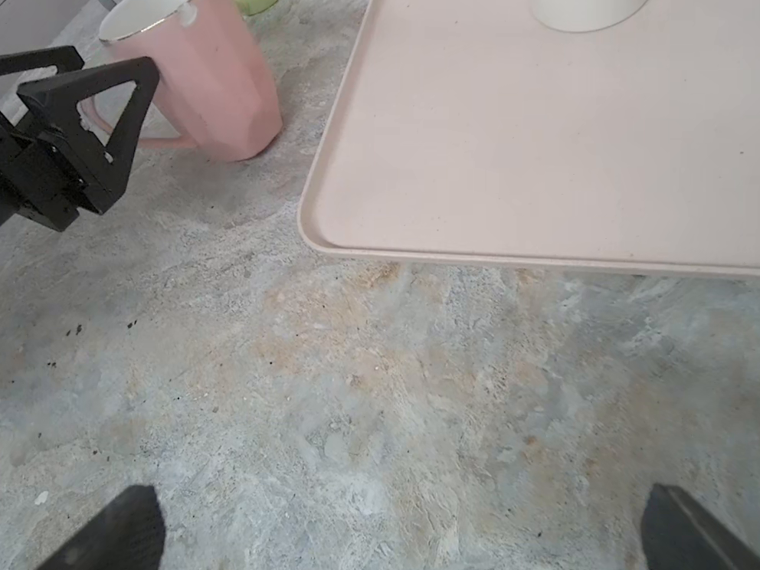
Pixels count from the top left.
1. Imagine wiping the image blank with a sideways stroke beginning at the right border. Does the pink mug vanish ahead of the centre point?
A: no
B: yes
A
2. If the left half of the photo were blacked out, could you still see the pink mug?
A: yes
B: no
B
